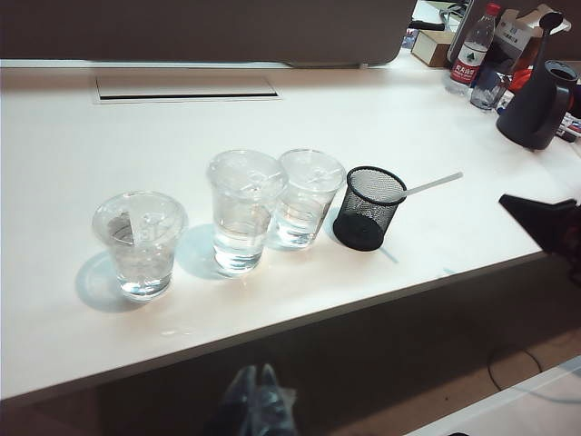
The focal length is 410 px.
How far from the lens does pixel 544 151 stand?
101.2 centimetres

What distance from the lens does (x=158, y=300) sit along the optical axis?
504 millimetres

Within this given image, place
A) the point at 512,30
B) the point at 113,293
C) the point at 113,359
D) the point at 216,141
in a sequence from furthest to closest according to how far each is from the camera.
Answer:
1. the point at 512,30
2. the point at 216,141
3. the point at 113,293
4. the point at 113,359

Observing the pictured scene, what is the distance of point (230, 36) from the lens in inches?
37.54

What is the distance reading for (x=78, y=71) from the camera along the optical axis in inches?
34.10

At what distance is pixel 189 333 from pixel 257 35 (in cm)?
75.4

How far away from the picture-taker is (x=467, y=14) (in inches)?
45.12

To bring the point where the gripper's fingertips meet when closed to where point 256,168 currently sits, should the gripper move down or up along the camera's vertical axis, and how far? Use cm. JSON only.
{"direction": "up", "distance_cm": 9.8}

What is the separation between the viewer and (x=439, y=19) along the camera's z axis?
5.814 feet

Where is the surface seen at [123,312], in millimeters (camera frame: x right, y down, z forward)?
(-204, 110, 483)

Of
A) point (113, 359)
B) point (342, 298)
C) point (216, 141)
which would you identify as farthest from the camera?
point (216, 141)

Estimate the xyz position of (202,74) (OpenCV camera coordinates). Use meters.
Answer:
(-0.223, -0.340, 0.968)

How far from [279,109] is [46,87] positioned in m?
0.458

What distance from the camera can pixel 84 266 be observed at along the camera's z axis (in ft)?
1.706

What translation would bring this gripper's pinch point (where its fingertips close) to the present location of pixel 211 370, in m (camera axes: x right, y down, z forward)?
(-0.244, 0.401, 1.106)

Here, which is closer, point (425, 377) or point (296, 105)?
point (296, 105)

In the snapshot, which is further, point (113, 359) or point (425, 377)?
point (425, 377)

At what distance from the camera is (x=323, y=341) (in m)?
1.337

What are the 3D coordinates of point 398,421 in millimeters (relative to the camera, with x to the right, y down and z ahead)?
(287, 584, 1192)

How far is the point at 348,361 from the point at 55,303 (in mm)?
997

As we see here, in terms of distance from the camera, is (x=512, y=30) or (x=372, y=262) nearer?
(x=372, y=262)

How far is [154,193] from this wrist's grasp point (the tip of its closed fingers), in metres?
0.421

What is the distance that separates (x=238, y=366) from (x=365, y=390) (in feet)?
1.273

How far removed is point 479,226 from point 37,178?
2.381 ft

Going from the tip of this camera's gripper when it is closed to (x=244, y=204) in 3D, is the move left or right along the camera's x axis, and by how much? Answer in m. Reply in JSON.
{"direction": "left", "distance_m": 0.051}

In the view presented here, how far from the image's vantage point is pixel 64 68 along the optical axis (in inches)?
34.05

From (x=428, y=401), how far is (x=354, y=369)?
0.785ft
